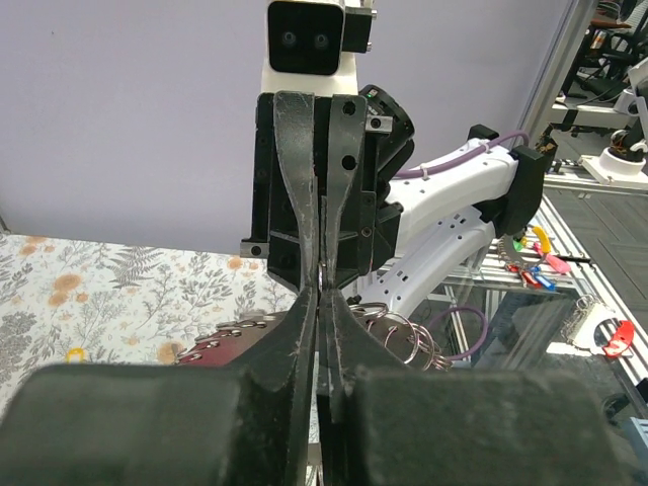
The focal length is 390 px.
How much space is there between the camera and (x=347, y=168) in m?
0.204

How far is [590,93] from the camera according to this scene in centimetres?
426.9

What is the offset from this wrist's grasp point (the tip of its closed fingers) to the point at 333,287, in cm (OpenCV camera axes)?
(0.7, -0.4, 0.4)

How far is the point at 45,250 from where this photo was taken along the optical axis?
2.536 ft

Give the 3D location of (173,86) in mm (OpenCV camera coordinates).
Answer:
(-256, -270, 654)

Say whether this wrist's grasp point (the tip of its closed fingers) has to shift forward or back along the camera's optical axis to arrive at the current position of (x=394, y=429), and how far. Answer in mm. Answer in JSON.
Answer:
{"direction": "back", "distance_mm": 119}

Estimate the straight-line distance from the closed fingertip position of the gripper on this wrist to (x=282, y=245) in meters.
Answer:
0.072

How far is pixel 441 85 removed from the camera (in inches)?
25.00

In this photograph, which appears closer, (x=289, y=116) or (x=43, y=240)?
(x=289, y=116)

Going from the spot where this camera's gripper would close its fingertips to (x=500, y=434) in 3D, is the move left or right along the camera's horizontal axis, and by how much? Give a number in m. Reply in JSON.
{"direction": "right", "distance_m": 0.017}

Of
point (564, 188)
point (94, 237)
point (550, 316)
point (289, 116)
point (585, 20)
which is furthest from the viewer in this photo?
point (564, 188)

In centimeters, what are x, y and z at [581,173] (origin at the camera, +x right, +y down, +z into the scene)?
(79.9, -23.4, 122.1)

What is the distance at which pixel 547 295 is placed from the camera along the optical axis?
0.804m

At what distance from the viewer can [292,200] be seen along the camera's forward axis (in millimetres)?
182

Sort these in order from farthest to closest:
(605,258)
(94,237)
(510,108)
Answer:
(605,258), (94,237), (510,108)

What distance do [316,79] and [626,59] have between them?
558.5 centimetres

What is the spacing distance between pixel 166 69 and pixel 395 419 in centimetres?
72.8

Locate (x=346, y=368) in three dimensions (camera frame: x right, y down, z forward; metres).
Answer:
(0.004, 0.023, 0.075)

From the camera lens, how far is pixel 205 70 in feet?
2.082

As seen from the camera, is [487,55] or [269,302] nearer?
[487,55]

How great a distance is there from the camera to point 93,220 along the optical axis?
833 mm

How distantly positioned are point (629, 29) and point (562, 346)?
17.167ft

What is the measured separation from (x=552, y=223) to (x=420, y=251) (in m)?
0.685

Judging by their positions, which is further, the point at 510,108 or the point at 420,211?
the point at 510,108

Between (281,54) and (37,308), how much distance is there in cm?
67.3

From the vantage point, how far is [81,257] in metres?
0.766

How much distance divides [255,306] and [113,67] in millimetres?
463
